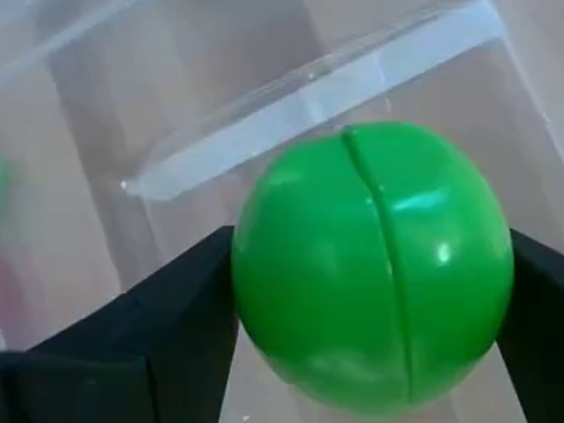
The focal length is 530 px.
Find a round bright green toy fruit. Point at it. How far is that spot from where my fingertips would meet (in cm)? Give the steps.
Where the fingertips would meet: at (368, 247), depth ≈ 10.9 cm
Round bright green toy fruit: at (373, 263), depth ≈ 7.6 cm
Forward = object depth − fingertip depth = 7.6 − 10.9 = -3.3 cm
Right of the fingertips ≈ -0.2 cm
Down from the fingertips ≈ -0.3 cm
Total distance = √(forward² + right² + down²) = √((-3.3)² + (-0.2)² + (-0.3)²) = 3.3 cm
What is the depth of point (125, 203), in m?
0.165
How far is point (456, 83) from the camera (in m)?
0.146
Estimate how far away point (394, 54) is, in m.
0.150
